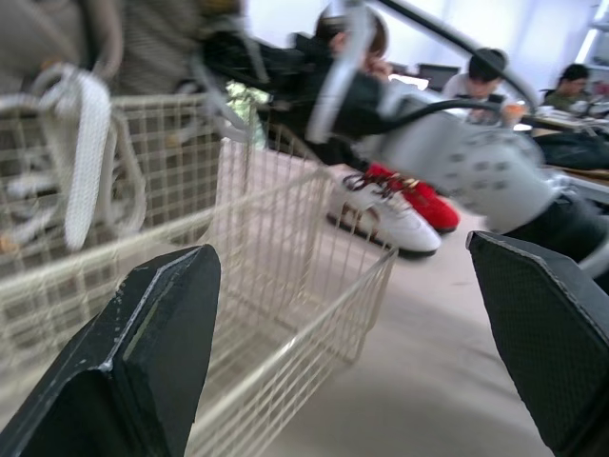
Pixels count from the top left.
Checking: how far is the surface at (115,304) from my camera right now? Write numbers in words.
six centimetres
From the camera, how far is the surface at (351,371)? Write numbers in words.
twenty-eight centimetres
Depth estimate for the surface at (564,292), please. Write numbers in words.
seven centimetres
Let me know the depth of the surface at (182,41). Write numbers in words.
twenty-two centimetres
